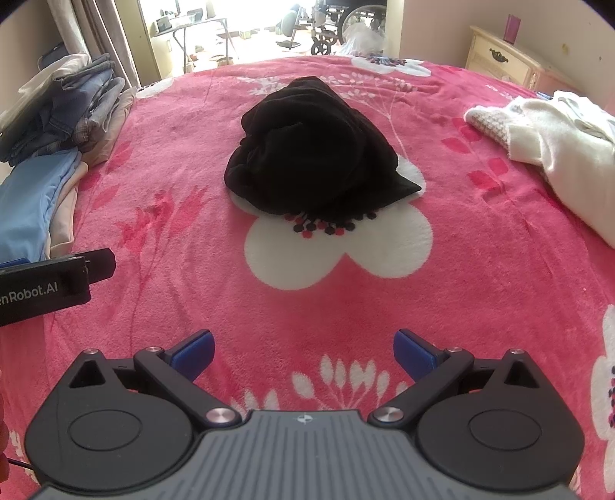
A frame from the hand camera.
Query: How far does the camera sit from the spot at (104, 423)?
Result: 1.7 in
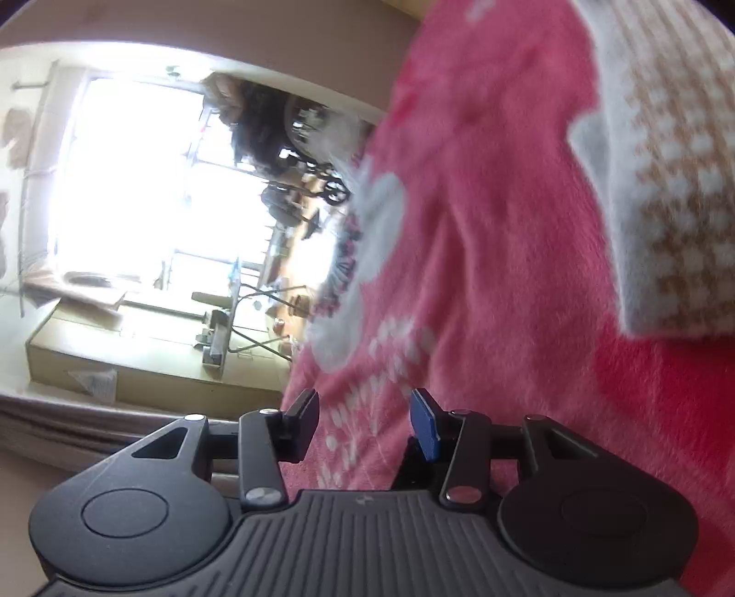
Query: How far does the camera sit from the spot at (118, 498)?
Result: 1.7 in
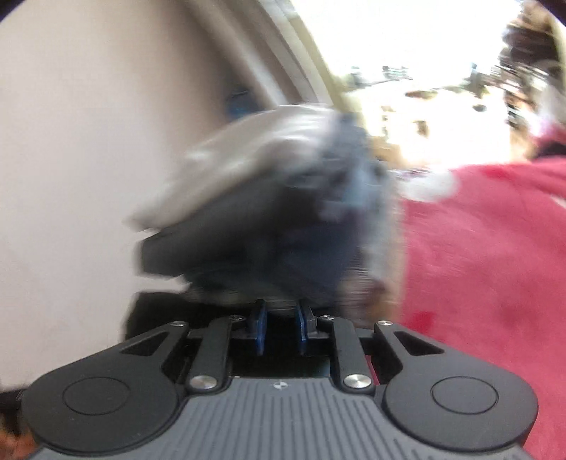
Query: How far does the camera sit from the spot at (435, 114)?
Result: 65.1 in
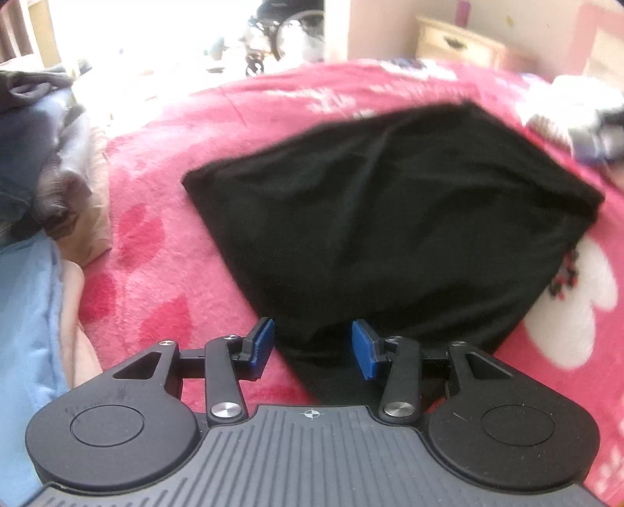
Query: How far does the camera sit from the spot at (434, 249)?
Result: 8.3 in
